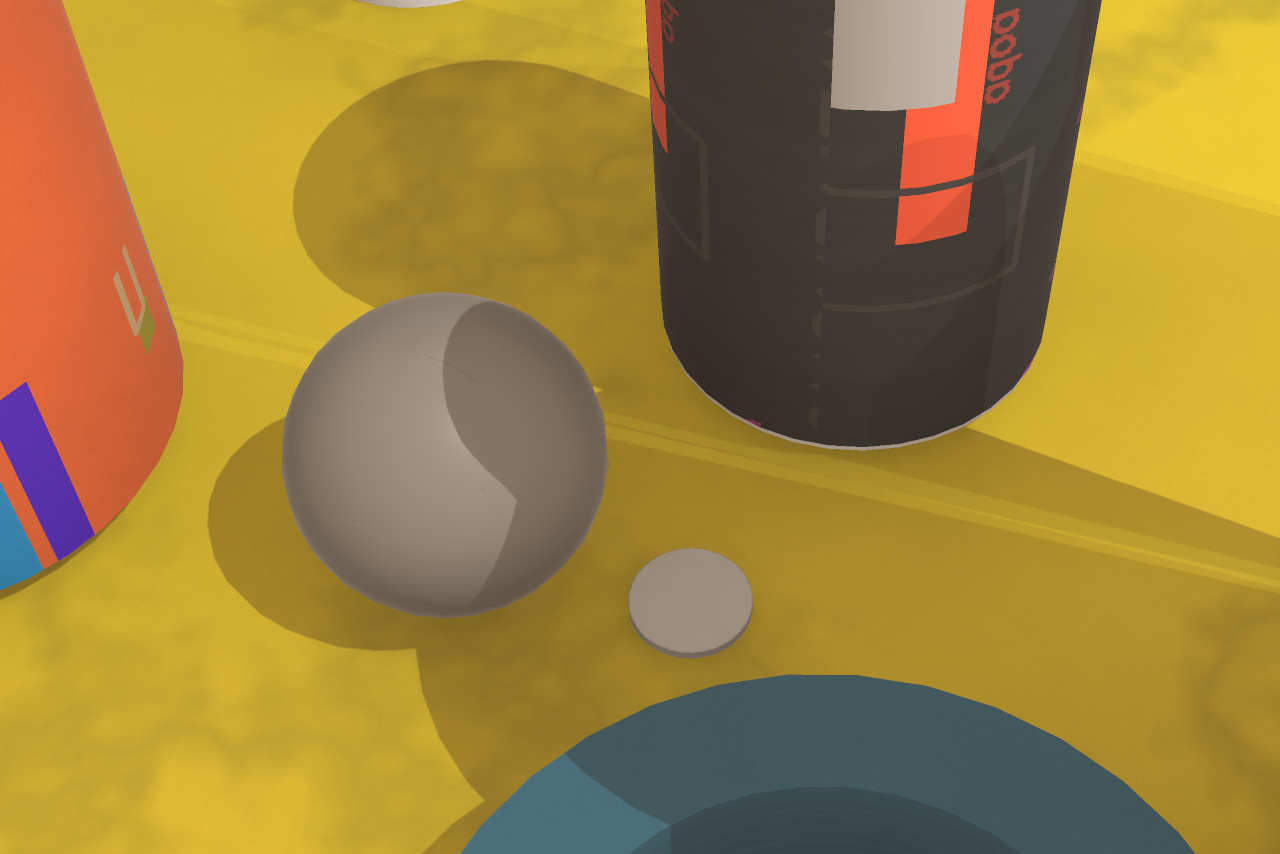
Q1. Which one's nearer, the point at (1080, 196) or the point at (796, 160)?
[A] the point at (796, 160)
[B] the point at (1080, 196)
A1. A

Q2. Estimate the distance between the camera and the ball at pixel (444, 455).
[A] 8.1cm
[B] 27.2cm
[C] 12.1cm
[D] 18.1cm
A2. B

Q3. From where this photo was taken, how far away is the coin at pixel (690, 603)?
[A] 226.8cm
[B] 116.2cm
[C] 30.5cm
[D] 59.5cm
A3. C

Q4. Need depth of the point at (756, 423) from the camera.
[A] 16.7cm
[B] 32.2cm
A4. B

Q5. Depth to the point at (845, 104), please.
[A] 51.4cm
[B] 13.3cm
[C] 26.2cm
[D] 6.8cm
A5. C

